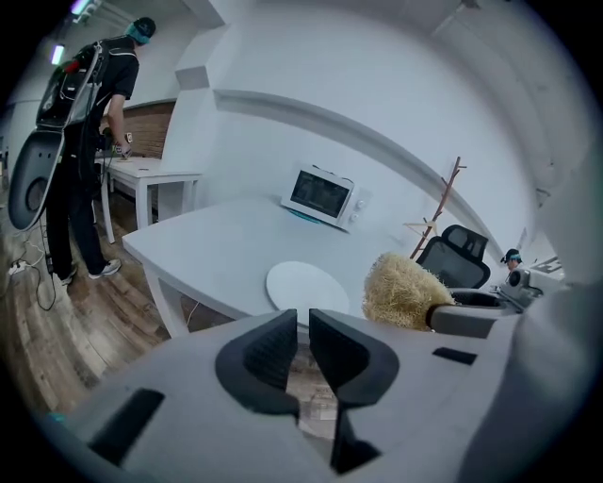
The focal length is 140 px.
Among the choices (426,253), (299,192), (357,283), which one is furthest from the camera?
(426,253)

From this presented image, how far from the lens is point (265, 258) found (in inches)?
11.62

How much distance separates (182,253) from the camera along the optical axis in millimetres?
206

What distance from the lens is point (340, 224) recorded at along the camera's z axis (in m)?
0.738

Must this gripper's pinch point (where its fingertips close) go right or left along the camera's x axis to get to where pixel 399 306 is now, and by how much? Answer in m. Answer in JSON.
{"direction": "right", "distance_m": 0.075}

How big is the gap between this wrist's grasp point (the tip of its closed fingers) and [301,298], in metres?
0.119

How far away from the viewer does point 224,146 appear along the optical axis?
105.4 cm

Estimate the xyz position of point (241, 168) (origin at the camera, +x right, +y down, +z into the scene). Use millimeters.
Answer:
(-533, -640, 1119)

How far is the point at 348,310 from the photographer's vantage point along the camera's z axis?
0.766 feet

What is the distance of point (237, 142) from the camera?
1039 millimetres

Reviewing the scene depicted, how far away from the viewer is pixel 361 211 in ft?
2.305

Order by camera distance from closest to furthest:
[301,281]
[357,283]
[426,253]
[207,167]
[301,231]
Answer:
[301,281] → [357,283] → [301,231] → [426,253] → [207,167]

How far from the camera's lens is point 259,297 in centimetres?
19.9

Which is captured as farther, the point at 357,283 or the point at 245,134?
the point at 245,134

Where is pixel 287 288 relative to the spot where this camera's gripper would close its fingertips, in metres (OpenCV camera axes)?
(-0.032, 0.026, 0.120)

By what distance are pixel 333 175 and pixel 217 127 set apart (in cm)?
122.6

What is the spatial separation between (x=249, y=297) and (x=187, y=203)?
146.2 cm

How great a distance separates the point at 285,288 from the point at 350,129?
1.263m

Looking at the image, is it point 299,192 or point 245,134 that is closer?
point 299,192

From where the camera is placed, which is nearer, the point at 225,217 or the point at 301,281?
the point at 301,281

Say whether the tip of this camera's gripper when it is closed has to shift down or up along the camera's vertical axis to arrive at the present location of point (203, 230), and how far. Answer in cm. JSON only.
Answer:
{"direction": "up", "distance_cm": 7.7}

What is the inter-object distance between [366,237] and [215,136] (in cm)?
156.0

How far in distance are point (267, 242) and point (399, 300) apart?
309 mm

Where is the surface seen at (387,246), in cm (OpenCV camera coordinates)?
(59.9, 4.0, 90.9)

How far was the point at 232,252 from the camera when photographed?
267 millimetres

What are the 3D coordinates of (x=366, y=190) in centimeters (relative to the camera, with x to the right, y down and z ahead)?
(32.3, -25.7, 66.1)

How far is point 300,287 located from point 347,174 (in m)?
1.093
